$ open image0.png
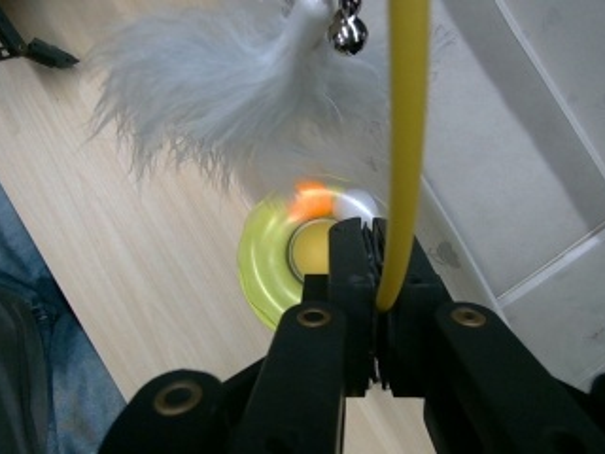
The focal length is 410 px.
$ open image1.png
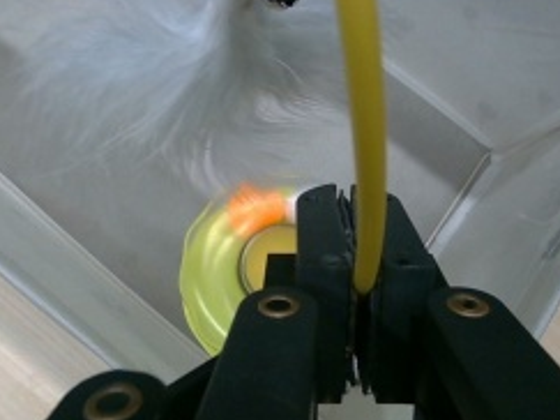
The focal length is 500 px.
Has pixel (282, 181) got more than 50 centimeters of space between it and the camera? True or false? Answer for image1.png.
false
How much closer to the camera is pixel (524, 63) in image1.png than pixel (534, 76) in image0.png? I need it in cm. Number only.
13.2
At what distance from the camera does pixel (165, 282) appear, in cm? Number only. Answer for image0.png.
41.3
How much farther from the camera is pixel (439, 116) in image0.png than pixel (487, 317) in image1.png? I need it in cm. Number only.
36.5
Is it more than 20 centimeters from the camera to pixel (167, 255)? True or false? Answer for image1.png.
true
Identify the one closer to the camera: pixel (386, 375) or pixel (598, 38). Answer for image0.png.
pixel (386, 375)
